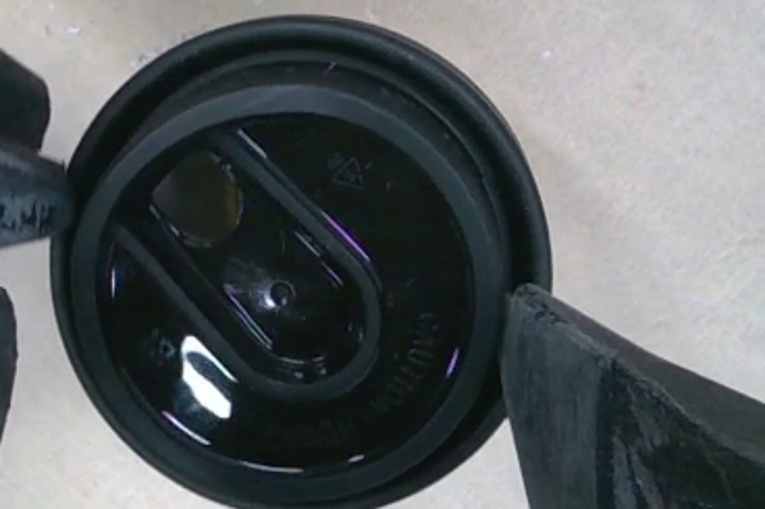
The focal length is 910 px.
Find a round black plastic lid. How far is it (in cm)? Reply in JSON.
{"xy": [294, 258], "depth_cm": 14.9}
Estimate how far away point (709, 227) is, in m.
0.23
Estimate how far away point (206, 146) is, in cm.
14.3
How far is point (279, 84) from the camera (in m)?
0.14
